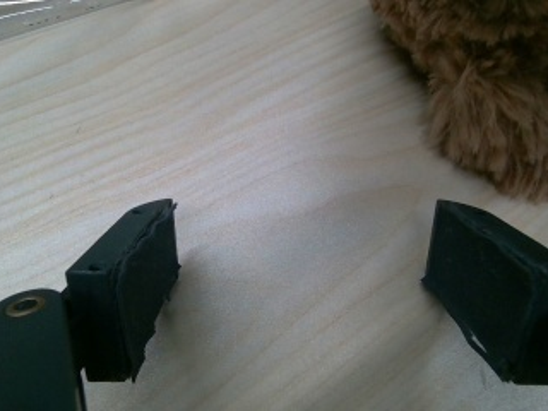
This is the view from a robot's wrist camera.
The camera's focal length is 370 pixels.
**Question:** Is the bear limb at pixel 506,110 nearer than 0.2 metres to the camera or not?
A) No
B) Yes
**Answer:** B

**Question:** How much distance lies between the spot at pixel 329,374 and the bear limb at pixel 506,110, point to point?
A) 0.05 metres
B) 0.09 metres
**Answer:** B

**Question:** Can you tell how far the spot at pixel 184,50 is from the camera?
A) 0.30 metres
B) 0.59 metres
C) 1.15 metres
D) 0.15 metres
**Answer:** D

